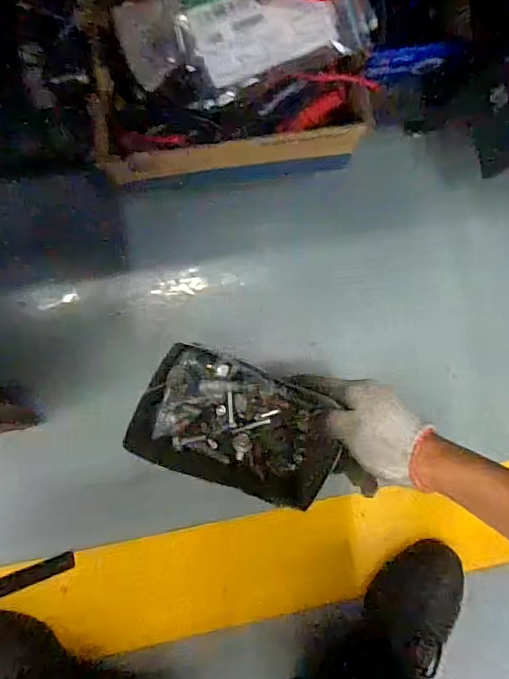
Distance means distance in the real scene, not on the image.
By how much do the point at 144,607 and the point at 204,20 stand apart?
2.172 feet

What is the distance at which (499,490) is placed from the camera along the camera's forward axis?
1.354 feet

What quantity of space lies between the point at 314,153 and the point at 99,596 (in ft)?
2.058

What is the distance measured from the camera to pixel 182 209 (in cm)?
62.6

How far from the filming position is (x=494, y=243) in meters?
0.667

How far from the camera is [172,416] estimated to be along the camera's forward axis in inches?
20.71

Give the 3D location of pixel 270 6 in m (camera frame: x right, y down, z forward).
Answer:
(0.015, -0.309, 0.434)

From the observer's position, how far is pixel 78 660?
588 millimetres

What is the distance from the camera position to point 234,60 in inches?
17.36

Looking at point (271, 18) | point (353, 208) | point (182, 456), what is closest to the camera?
point (271, 18)

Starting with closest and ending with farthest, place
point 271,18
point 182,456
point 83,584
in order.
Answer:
point 271,18, point 182,456, point 83,584

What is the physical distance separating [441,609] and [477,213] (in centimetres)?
52.6

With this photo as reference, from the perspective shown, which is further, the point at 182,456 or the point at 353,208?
the point at 353,208

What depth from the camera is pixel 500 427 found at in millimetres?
731

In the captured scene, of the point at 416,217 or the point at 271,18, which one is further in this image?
the point at 416,217

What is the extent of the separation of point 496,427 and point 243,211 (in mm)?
502

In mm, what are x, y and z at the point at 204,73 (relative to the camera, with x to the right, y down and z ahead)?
(-47, -252, 444)

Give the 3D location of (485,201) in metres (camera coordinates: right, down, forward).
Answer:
(0.318, -0.191, 0.651)

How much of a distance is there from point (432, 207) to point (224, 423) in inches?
16.89

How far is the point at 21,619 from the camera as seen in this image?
58.0cm

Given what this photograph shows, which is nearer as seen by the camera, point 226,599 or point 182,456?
point 182,456

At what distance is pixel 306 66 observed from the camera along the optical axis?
45.8cm

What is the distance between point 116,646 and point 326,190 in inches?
25.56
